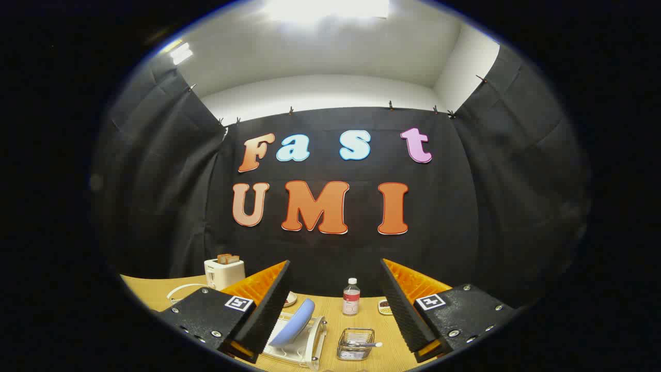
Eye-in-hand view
> Depth estimate for the surface at x=401, y=247, please.
28.5 inches
> what's the real distance the surface at x=401, y=247 to the surface at x=248, y=140
49.6 inches
> The surface at x=305, y=136 nearer to the lens than the surface at x=392, y=203? (yes/no)
no
> Out of the surface at x=426, y=220 and the surface at x=248, y=140, which one is the farther away?
the surface at x=248, y=140
> please estimate depth for the surface at x=315, y=263
29.7 inches
